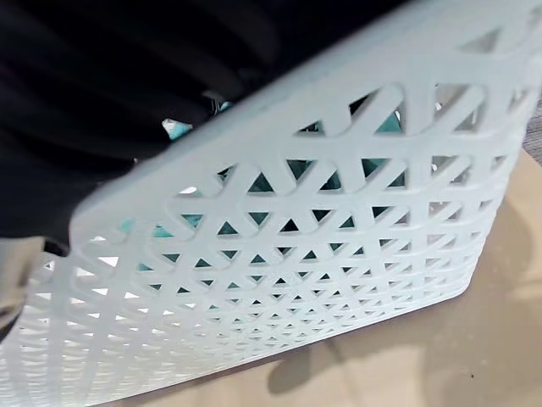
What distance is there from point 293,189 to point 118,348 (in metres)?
0.117

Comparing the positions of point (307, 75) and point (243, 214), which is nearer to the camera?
point (307, 75)

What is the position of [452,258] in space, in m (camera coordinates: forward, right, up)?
(0.112, 0.082, -0.020)

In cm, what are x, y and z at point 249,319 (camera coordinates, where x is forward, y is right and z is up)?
(12.0, -0.7, -5.0)

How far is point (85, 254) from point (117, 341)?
0.063 m

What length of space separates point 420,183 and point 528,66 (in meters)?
0.035

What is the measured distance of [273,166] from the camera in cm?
6.9

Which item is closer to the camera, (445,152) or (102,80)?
(102,80)

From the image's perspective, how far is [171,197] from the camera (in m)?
0.073

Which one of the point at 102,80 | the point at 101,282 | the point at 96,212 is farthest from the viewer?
the point at 101,282

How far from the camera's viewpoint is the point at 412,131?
66 mm

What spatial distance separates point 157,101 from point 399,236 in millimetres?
86

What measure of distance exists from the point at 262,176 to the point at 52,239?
5.9cm

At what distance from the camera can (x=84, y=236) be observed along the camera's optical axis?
2.86 inches

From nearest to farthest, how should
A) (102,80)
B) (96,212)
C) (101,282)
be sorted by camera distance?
1. (102,80)
2. (96,212)
3. (101,282)

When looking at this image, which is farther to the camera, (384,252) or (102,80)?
(384,252)

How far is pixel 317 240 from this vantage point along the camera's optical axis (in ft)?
0.283

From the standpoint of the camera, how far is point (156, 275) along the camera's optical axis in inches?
3.45

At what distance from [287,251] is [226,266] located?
2.2cm

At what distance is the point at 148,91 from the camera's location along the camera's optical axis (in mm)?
49

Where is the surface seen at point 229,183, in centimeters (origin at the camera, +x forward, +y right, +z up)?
(7.2, -1.0, 0.8)

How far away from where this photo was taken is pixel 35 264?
0.244 feet

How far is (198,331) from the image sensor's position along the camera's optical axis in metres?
0.124
